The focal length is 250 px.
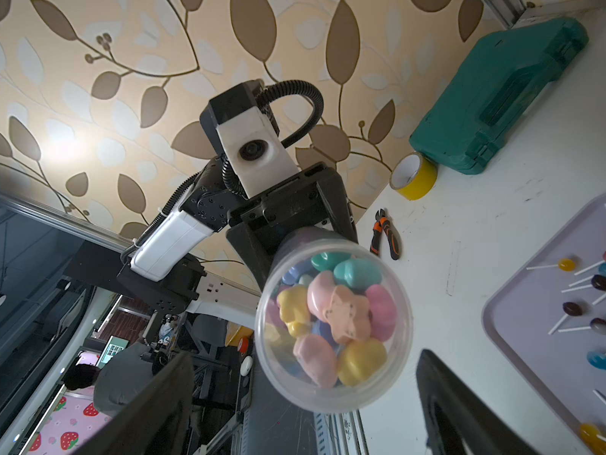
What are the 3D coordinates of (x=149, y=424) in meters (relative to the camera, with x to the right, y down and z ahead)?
(-0.043, 0.051, 0.071)

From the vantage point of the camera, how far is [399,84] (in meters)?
0.635

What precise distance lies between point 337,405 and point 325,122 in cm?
65.1

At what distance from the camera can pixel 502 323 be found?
1.118 feet

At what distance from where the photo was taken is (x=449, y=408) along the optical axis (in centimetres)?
7.5

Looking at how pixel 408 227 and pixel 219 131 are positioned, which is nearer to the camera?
pixel 219 131

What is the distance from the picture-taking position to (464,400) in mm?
72

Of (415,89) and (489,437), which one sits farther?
(415,89)

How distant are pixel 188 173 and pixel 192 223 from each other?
1.352 feet

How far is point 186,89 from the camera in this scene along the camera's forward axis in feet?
1.978

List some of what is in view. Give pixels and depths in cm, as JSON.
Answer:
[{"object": "leaf-patterned wallpaper", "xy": [62, 149], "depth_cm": 65.1}]

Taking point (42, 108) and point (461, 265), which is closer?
point (461, 265)

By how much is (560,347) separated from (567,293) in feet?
0.188

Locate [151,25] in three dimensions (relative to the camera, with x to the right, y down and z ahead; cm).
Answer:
(-33.0, -40.7, 53.7)

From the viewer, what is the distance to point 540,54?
39.1cm

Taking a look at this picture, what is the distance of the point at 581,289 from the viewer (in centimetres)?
28.9

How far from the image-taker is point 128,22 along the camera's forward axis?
1.739ft

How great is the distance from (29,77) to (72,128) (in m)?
0.117
